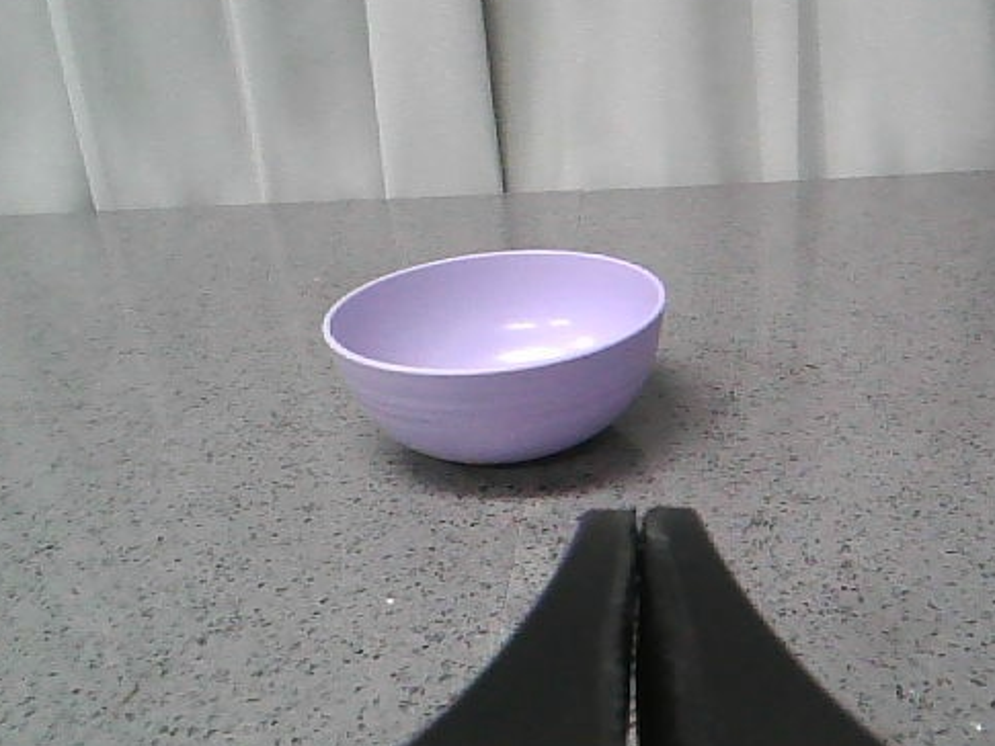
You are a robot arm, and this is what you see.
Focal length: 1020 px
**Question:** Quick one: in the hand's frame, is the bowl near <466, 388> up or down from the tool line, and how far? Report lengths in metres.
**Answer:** 0.07 metres down.

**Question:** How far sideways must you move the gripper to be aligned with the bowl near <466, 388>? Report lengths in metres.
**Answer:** 0.06 metres left.

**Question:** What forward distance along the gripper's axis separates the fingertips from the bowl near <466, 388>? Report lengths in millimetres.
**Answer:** ~213 millimetres.

